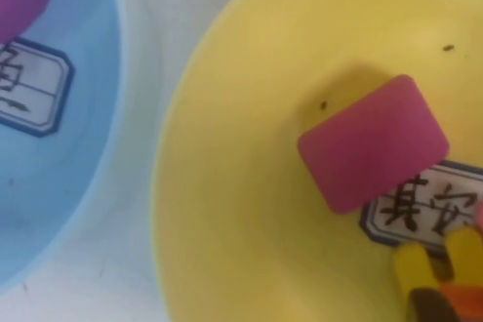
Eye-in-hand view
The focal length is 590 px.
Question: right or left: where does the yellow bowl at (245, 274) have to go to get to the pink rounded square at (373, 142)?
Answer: right

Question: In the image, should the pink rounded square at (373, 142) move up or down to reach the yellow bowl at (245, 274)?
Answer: down

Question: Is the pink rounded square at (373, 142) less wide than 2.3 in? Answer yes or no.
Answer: Yes.

